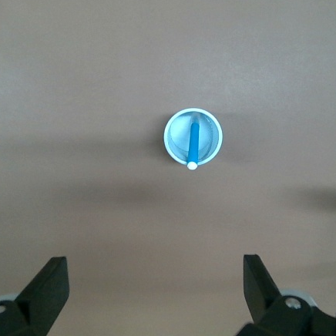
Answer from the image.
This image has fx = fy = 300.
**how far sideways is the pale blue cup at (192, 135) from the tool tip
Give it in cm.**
Right: 4.0 centimetres.

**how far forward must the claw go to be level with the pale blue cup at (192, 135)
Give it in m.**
0.327 metres.

